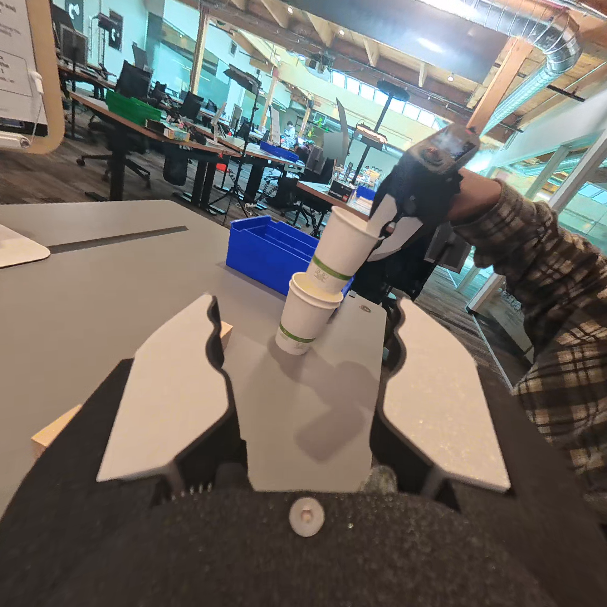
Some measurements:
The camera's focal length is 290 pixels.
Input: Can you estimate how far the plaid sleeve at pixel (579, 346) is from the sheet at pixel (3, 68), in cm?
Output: That's roughly 79.4 centimeters.
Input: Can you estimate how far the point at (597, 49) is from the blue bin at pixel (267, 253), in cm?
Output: That's roughly 441.1 centimeters.
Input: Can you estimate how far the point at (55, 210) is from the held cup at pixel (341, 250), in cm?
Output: That's roughly 59.7 centimeters.
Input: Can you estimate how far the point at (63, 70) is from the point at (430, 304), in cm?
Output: That's roughly 506.9 centimeters.
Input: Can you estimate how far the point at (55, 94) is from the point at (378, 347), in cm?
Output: That's roughly 67.9 centimeters.
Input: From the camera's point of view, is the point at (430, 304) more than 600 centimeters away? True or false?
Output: false
